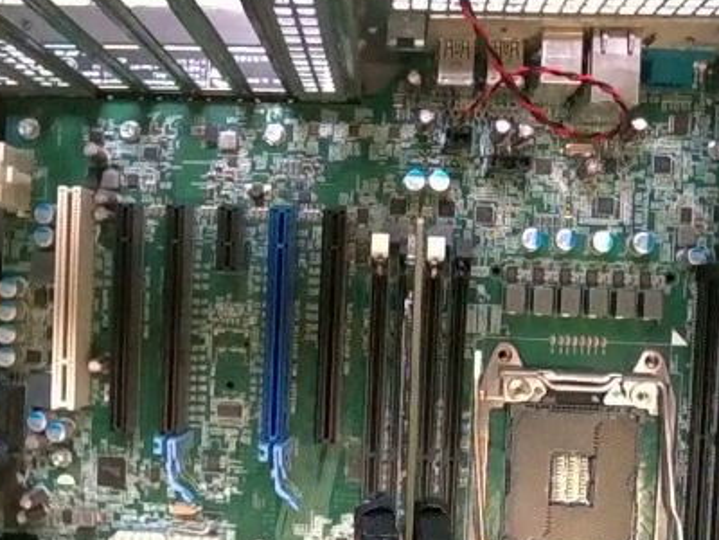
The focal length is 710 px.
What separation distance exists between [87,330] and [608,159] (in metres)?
0.213

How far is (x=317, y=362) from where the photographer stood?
0.272 metres

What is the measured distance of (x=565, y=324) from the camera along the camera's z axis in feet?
0.894

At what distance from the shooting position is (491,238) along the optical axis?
276mm

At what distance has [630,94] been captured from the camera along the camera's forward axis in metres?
0.247

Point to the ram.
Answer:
[414,409]

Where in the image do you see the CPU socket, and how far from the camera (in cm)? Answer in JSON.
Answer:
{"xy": [572, 472], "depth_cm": 26.8}

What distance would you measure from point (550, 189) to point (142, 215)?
0.159 m

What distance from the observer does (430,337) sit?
272 millimetres

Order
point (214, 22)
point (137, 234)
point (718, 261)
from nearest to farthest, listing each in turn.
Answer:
point (214, 22) → point (718, 261) → point (137, 234)

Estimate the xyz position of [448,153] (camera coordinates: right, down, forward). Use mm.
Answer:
(34, -44, 278)

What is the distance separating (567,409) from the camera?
269mm

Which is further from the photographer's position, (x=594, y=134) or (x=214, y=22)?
(x=594, y=134)

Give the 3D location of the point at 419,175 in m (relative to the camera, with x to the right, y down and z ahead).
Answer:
(0.023, -0.035, 0.270)

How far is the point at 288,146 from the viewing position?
0.282m

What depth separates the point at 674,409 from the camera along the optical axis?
26.8cm

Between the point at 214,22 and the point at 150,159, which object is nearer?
the point at 214,22

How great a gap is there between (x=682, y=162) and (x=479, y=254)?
8.5cm

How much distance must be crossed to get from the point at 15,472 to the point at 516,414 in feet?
0.652
